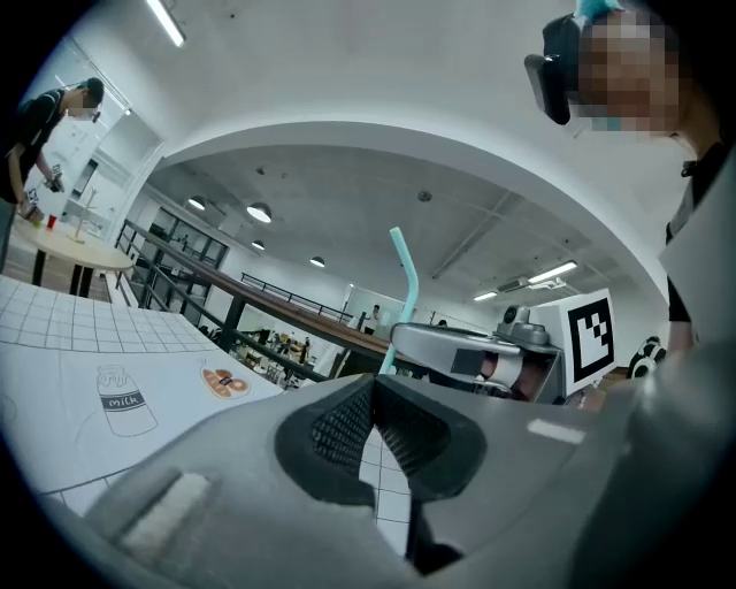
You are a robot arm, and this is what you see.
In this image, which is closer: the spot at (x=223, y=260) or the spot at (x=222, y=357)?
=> the spot at (x=222, y=357)
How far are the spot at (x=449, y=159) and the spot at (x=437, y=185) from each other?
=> about 2.10 meters
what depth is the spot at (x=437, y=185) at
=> about 2.62 meters
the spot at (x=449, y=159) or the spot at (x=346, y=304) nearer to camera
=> the spot at (x=449, y=159)
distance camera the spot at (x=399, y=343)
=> about 0.14 meters
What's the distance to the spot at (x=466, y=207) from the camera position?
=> about 2.75 meters
